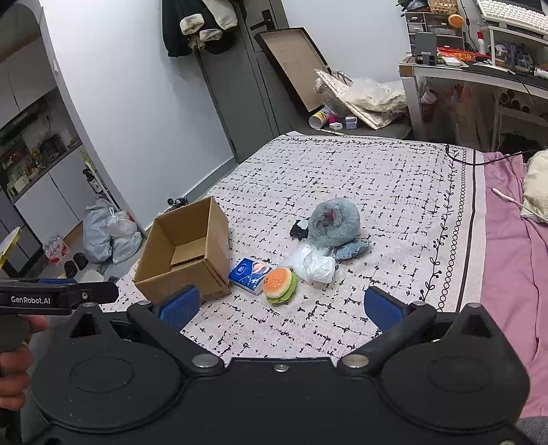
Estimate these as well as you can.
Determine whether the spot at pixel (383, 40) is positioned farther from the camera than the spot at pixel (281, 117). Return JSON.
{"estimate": false}
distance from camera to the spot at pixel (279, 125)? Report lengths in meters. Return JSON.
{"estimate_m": 1.52}
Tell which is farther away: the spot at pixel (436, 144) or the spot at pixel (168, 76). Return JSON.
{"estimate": "spot at pixel (168, 76)"}
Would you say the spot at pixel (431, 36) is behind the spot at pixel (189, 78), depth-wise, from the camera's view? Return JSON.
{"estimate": false}
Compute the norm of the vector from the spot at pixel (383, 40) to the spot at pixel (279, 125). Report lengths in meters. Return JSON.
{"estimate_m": 0.85}
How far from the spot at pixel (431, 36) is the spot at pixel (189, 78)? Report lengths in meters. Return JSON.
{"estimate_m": 1.51}
